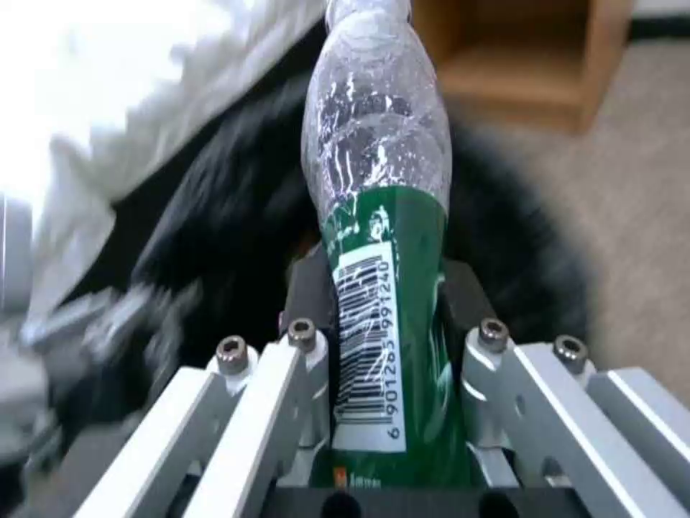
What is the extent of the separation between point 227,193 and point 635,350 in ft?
1.867

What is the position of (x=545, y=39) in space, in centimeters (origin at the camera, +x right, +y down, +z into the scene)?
(50.7, -42.2, 88.8)

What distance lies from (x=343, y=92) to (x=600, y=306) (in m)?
0.587

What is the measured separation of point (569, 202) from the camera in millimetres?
671

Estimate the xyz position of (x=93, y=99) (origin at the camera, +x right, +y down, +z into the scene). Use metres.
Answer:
(-0.322, -0.153, 0.443)

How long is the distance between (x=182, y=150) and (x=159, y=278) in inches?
15.42

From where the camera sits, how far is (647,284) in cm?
54.0

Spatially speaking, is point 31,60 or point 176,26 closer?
point 31,60

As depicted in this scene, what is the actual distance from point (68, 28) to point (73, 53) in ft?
0.070

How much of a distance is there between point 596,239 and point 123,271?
0.799 metres

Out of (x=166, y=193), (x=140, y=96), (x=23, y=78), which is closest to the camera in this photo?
(x=23, y=78)

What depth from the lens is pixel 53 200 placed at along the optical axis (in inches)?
16.52

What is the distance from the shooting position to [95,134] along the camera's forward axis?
0.447 meters

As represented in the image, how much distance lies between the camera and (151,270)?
23.2cm

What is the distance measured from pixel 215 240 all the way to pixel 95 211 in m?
0.328

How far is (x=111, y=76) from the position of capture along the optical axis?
1.494 feet

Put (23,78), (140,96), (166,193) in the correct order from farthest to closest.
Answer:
(166,193), (140,96), (23,78)

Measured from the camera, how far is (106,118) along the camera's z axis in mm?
454

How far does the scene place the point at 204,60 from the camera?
540 mm

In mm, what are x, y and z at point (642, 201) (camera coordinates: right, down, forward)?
(530, -78, 622)

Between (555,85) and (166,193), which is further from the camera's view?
(555,85)

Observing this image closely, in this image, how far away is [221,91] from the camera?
0.579m

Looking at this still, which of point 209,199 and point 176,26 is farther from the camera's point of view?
point 176,26
